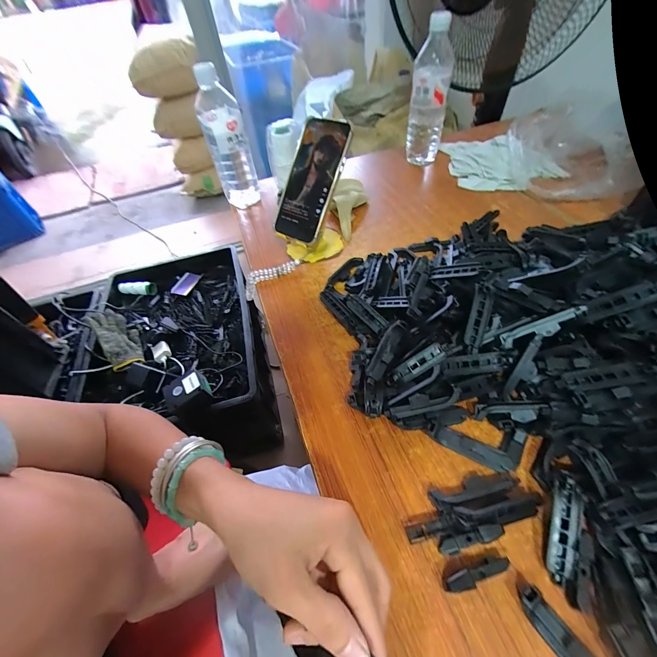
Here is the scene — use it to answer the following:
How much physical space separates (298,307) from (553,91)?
28.53 inches

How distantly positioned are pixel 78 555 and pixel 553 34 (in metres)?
0.983

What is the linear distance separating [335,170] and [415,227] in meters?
0.185

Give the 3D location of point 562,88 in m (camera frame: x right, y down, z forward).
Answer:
(0.479, -0.492, 0.622)

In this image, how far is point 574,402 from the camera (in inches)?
9.94

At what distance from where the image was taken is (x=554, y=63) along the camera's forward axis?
0.594 meters

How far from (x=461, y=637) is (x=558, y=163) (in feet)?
2.498

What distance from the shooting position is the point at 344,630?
0.157 metres

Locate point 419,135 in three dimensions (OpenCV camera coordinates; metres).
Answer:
(0.191, -0.405, 0.637)

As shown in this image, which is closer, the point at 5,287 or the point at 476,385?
the point at 476,385

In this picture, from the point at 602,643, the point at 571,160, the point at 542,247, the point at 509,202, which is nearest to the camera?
the point at 602,643

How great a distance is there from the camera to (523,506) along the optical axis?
0.808 ft

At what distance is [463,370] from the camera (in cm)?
30.8

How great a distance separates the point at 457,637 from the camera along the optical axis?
207 mm

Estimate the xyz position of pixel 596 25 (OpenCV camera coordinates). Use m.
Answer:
(0.468, -0.528, 0.528)

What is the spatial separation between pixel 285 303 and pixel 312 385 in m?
0.140

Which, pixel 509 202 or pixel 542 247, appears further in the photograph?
pixel 509 202

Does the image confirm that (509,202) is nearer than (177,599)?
No

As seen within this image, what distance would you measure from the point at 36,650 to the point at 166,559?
0.283 m

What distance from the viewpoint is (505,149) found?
0.603 meters

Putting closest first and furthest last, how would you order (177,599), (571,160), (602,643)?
(602,643) < (177,599) < (571,160)

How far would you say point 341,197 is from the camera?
1.731ft

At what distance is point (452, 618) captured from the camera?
0.213 metres
